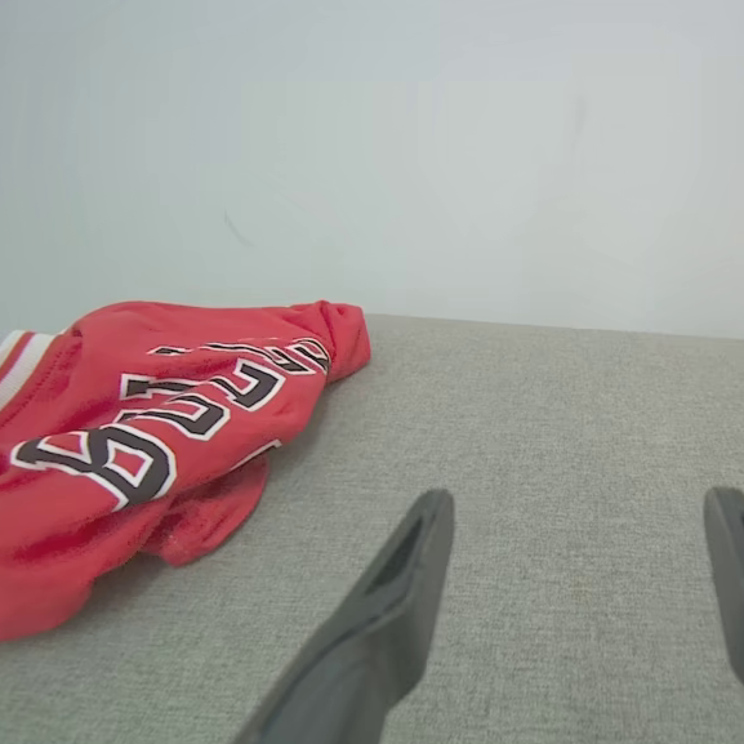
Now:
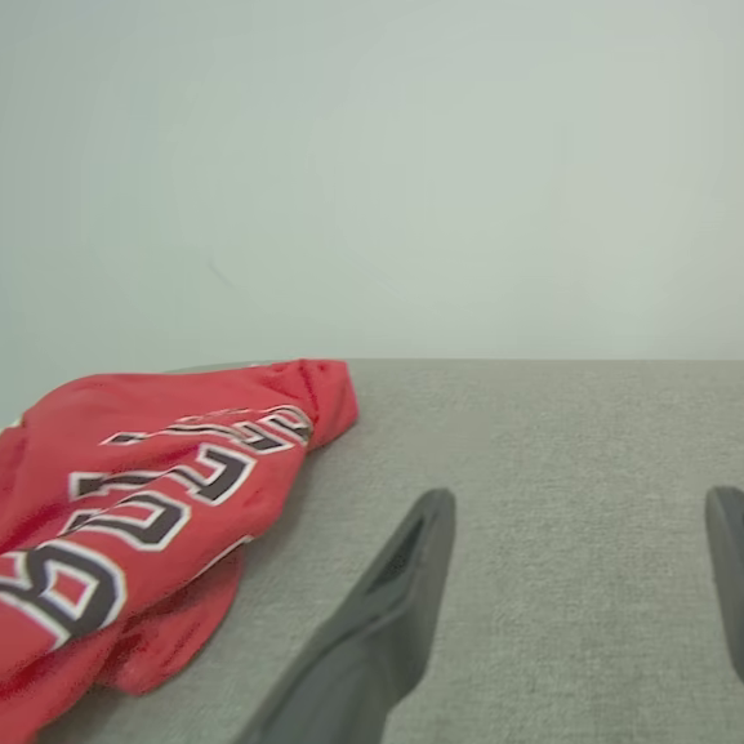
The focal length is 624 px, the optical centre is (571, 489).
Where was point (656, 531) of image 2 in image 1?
[637, 465]
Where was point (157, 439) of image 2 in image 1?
[198, 352]
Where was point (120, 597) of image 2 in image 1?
[171, 474]
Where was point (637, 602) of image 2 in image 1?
[616, 518]
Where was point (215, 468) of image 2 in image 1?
[250, 381]
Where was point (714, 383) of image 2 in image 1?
[698, 353]
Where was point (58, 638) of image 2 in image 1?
[119, 501]
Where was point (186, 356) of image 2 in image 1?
[197, 305]
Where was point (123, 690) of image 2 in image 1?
[165, 560]
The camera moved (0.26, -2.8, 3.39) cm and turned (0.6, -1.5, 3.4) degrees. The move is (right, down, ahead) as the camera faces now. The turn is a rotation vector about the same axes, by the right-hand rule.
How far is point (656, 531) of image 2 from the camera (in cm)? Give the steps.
Same point in image 1: (637, 465)
Lens distortion: small
Without the rotation = (637, 465) rotated by (-0.6, 1.5, -3.4) degrees = (652, 467)
Parallax in y = 467 - 531 = -64 px
Pixels from centre = 467 - 489 = -22 px
Depth = (focal length · move down - pixels from centre · move ahead) / parallax = (624 · (-2.8) - (-22) · 3.39) / (-64) = (-1747.2 - (-74.58)) / (-64) = -1672.62 / (-64) = 26.1 cm
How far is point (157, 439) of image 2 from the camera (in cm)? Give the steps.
Same point in image 1: (198, 352)
Lens distortion: small
Without the rotation = (198, 352) rotated by (-0.6, 1.5, -3.4) degrees = (213, 382)
Parallax in y = 382 - 439 = -57 px
Pixels from centre = 382 - 489 = -107 px
Depth = (focal length · move down - pixels from centre · move ahead) / parallax = (624 · (-2.8) - (-107) · 3.39) / (-57) = (-1747.2 - (-362.73)) / (-57) = -1384.47 / (-57) = 24.3 cm
